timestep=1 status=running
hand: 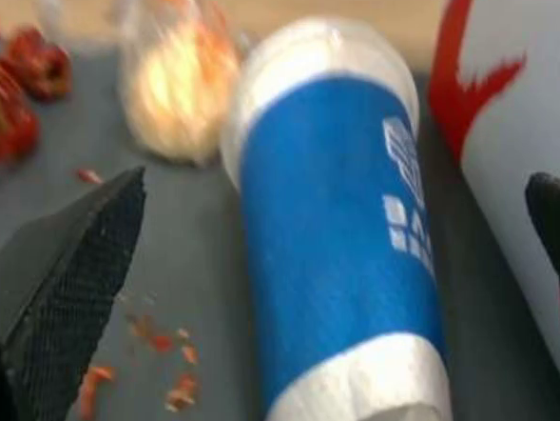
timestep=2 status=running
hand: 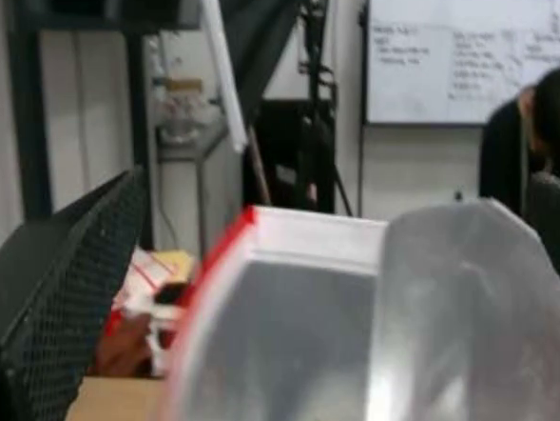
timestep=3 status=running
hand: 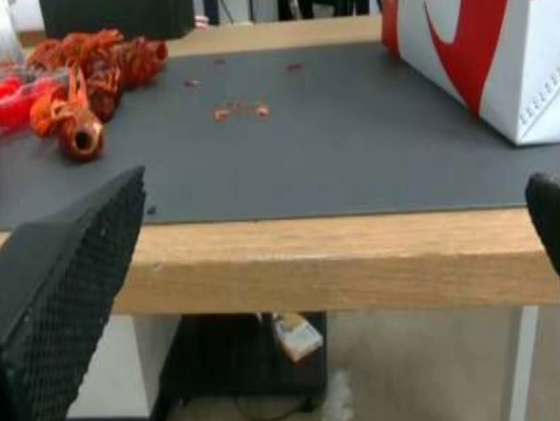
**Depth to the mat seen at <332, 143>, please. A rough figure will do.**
31 cm

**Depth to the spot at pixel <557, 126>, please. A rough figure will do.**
26 cm

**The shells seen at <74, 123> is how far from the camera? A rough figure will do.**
31 cm

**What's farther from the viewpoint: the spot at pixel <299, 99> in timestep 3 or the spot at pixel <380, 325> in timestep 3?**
the spot at pixel <380, 325> in timestep 3

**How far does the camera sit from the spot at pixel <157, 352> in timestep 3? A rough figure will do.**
123 cm

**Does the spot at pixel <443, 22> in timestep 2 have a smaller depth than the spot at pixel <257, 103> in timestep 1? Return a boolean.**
false

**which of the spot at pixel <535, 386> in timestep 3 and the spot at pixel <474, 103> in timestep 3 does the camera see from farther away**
the spot at pixel <535, 386> in timestep 3

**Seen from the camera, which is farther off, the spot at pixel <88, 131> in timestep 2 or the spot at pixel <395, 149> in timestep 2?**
the spot at pixel <395, 149> in timestep 2

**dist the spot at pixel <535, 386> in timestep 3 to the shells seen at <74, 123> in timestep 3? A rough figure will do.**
123 cm

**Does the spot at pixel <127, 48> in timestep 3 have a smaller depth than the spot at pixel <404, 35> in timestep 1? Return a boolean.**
false

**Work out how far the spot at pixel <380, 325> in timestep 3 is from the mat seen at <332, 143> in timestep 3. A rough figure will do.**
116 cm

